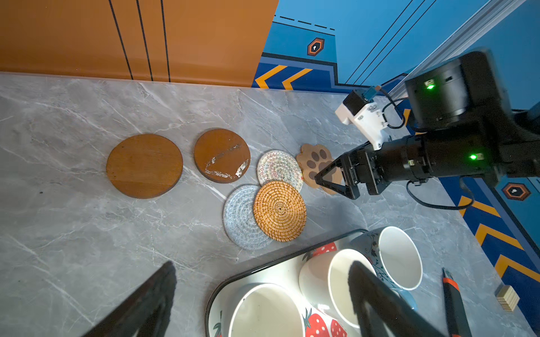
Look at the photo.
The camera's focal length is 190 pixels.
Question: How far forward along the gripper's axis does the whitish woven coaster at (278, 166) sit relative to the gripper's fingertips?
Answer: About 303 mm

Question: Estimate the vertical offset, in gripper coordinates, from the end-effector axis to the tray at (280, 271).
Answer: 206 mm down

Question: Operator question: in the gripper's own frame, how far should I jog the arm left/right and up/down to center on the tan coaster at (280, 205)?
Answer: 36 mm right, 141 mm down

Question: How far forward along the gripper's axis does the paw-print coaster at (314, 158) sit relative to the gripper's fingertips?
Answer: About 345 mm

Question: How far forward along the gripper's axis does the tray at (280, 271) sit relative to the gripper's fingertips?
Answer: About 148 mm

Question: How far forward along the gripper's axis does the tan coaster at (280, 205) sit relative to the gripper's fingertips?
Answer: About 232 mm

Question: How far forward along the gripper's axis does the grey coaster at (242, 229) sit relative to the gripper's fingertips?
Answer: About 185 mm

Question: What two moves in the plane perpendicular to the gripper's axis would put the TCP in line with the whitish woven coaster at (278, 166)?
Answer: 37 mm right, 98 mm down

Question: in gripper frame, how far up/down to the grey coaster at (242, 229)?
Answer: 153 mm down

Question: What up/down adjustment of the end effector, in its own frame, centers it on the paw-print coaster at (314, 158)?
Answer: 100 mm down

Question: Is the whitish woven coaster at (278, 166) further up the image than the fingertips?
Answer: Yes

